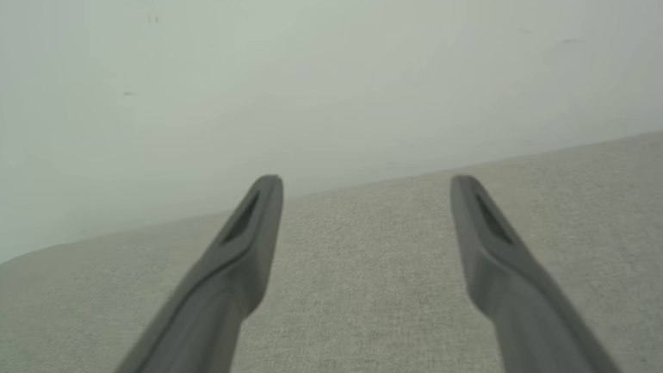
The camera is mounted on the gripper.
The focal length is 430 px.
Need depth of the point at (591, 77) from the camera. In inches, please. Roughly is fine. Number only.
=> 21
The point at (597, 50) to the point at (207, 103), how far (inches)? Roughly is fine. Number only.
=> 22
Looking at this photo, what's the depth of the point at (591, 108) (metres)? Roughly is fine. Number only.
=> 0.54
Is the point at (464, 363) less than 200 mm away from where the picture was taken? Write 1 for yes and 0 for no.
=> 0
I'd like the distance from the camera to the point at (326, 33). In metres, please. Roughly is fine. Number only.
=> 0.57
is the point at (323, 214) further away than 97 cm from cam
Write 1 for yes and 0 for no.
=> 0
